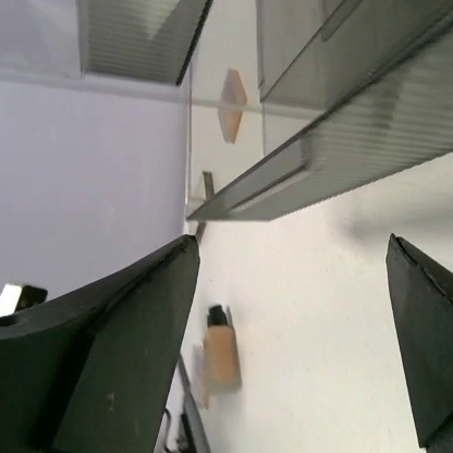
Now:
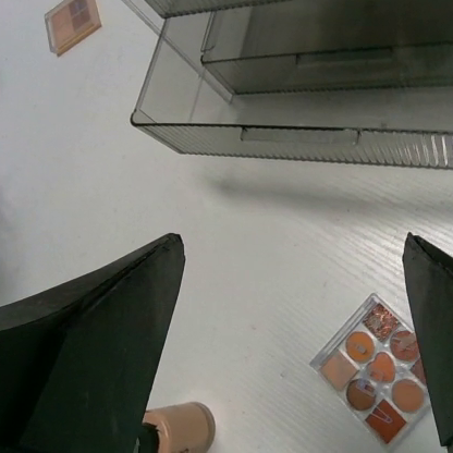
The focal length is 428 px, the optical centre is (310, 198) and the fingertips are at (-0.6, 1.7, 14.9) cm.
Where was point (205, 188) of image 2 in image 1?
[340, 238]
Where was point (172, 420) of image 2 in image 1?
out of view
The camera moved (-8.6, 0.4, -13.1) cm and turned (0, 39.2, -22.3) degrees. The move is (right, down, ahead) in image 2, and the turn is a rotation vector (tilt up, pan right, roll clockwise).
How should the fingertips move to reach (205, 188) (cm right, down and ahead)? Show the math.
In image 1: (340, 238)
Lens distortion: small
With the camera's turn undone = (340, 238) rotated by (0, -39.2, 22.3) degrees = (-7, 190)
Disparity in x = -7 - 205 = -212 px
Pixels from centre = -7 - 310 = -317 px
Depth = (focal length * move right - pixels from centre * move ahead) / disparity = (428 * (-8.6) - (-317) * (-13.1)) / (-212) = (-3680.8 - 4152.7) / (-212) = -7833.5 / (-212) = 37.0 cm
Right of the camera = (x - centre x) * depth / focal length = (205 - 310) * 37.0 / 428 = -9.1 cm
Down from the camera = (y - centre y) * depth / focal length = (188 - 198) * 37.0 / 428 = -0.9 cm
Offset = (right, down, depth) - fingertips = (-9.1, -0.9, 37.0) - (-0.6, 1.7, 14.9) = (-8.5, -2.6, 22.1) cm
Is that point where the fingertips would close? no
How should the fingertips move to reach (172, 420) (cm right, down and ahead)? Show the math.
In image 1: out of view, so can't triangulate
Depth ~ 26.5 cm
Right of the camera ~ -8.7 cm
Down from the camera ~ 13.9 cm
Offset = (right, down, depth) - fingertips = (-8.7, 13.9, 26.5) - (-0.6, 1.7, 14.9) = (-8.1, 12.2, 11.6) cm
Is that point where the fingertips would close? no
